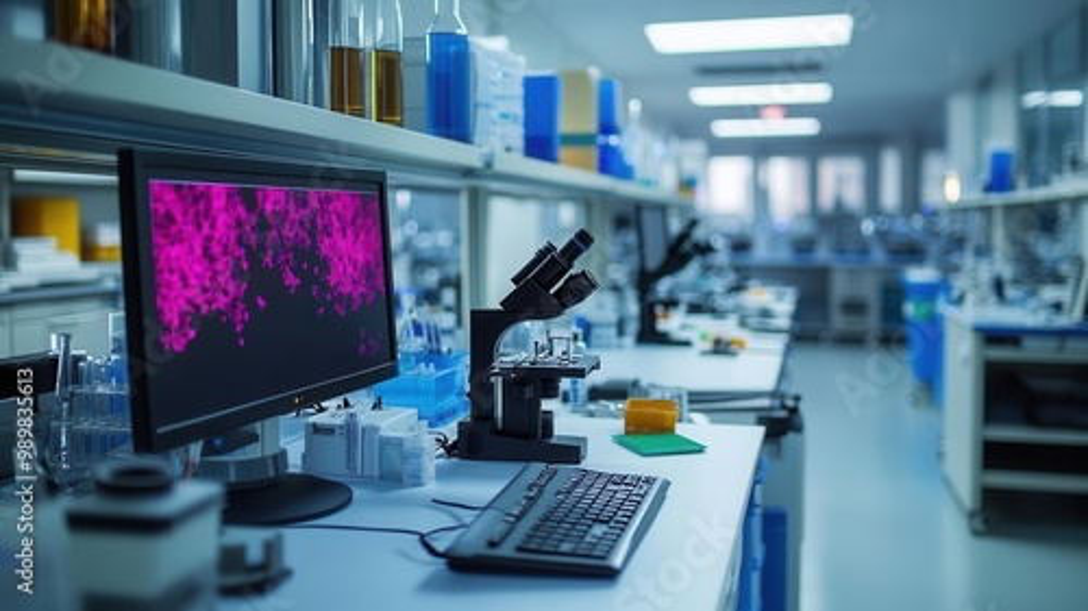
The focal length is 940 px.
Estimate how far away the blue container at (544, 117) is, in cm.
276.2
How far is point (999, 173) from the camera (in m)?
5.527
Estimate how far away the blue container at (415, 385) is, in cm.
194.5
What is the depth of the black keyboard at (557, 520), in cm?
123.8
